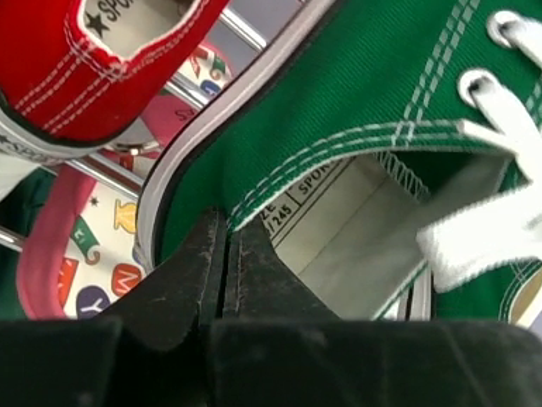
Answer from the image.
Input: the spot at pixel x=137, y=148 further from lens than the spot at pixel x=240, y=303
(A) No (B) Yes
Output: B
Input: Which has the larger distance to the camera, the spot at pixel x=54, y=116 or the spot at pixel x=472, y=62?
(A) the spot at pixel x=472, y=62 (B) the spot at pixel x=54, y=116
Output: B
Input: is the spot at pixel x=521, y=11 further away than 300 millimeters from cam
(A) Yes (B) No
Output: B
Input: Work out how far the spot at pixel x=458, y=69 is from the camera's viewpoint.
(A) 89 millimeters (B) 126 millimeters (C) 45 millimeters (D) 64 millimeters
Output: B
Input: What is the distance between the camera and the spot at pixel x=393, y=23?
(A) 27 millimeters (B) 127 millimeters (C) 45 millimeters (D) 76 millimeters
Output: B
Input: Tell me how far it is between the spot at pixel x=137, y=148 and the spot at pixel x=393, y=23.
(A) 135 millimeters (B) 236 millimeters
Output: B
